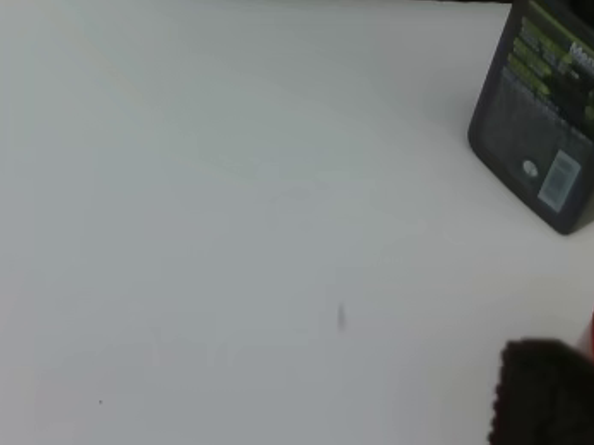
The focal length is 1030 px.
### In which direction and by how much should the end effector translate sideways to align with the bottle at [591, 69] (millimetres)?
164 millimetres right

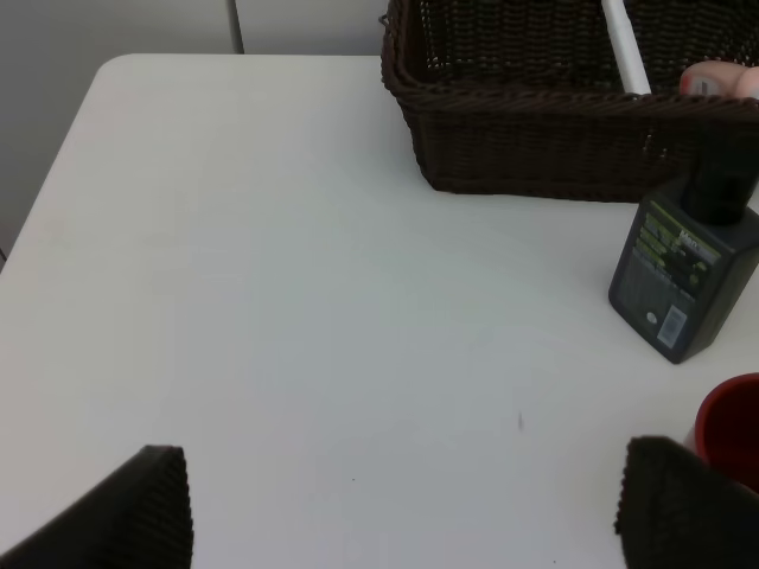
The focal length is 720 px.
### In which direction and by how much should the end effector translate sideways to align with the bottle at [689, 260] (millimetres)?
158 millimetres right

